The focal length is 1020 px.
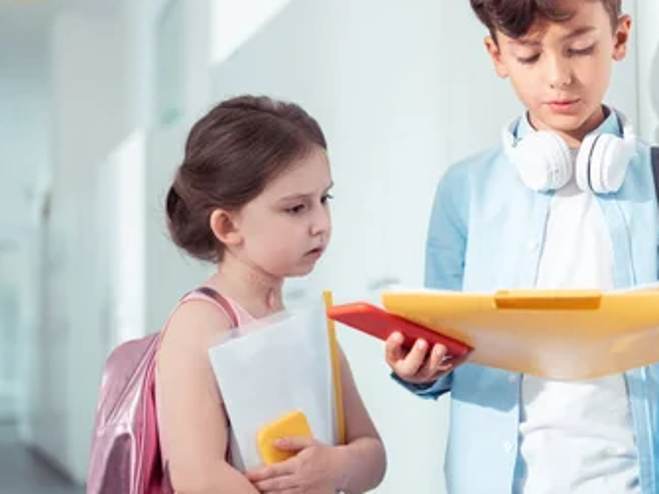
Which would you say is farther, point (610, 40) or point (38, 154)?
point (38, 154)

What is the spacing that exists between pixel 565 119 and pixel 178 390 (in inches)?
26.4

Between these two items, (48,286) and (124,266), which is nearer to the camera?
(124,266)

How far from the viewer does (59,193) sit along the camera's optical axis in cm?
824

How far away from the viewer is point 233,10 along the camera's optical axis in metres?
5.17

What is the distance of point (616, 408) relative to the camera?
143cm

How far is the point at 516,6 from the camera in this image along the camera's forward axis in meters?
1.41

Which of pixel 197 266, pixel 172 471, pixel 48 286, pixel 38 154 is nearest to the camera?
pixel 172 471

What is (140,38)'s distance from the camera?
7.69 metres

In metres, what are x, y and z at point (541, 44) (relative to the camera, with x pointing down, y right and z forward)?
(-0.28, 0.30, 1.43)

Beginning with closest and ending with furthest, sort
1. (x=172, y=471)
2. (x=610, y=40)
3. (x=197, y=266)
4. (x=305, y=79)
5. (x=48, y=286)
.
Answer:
1. (x=172, y=471)
2. (x=610, y=40)
3. (x=305, y=79)
4. (x=197, y=266)
5. (x=48, y=286)

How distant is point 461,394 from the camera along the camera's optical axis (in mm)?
1532

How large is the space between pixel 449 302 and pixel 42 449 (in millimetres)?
8176

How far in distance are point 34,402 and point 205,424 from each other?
8.79m

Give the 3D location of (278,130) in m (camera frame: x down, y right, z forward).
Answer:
(-0.15, -0.07, 1.33)

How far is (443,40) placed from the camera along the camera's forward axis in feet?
7.82

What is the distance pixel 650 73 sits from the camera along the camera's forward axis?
1.95 meters

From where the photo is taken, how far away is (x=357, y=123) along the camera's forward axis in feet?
9.53

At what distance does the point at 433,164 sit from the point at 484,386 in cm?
103

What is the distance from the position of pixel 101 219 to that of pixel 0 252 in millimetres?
7190

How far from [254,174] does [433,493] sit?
135cm

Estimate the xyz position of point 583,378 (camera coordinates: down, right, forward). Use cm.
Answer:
(18, 34, 135)

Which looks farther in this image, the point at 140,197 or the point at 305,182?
the point at 140,197
